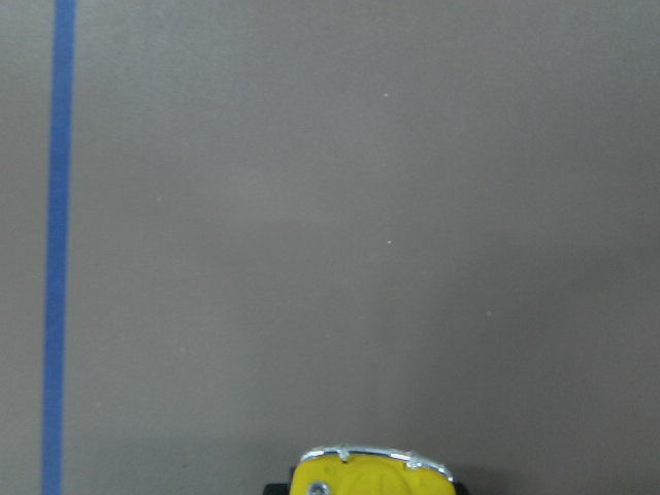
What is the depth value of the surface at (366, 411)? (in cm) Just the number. 20.2
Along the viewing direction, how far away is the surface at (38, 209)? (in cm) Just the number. 21.5
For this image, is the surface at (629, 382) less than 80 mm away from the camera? no
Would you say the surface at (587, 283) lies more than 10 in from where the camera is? no
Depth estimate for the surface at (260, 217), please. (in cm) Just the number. 20.3
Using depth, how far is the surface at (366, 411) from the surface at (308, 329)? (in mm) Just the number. 42
